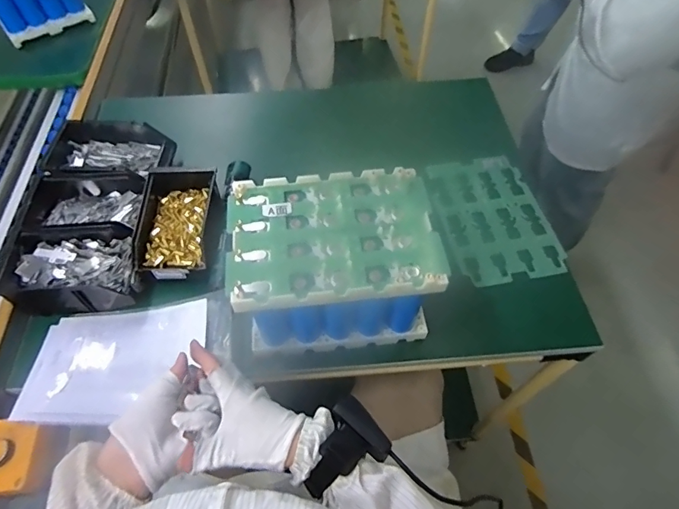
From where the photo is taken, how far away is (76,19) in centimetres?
93.2

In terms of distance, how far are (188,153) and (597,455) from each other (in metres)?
1.45

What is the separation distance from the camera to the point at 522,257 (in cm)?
67.3

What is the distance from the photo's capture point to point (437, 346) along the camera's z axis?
2.046ft

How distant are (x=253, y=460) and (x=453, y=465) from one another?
0.93 m

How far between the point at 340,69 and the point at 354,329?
1.77 metres

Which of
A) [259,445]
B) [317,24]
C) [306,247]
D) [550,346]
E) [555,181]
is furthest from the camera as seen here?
[317,24]

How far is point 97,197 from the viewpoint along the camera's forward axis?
69.8 centimetres

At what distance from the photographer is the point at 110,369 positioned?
575mm

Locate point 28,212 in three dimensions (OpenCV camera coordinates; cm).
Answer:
(-47.7, -6.4, 65.9)

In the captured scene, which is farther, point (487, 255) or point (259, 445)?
point (487, 255)

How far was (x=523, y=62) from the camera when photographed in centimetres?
208.9

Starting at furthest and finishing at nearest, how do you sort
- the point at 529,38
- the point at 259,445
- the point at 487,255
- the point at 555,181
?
the point at 529,38 → the point at 555,181 → the point at 487,255 → the point at 259,445

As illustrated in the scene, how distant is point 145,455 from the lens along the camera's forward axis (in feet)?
1.27

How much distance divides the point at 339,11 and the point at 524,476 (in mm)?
2365

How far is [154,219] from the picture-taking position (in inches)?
26.41

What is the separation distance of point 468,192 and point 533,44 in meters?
1.69

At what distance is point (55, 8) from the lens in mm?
915

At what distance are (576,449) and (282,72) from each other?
1.75m

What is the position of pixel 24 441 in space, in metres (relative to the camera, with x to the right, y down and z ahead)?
(-0.360, 0.213, 0.489)

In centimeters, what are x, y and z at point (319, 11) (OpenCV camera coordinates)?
(-7.4, -90.0, 161.0)

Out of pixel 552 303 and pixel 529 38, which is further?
pixel 529 38

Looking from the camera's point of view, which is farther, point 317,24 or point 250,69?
point 250,69
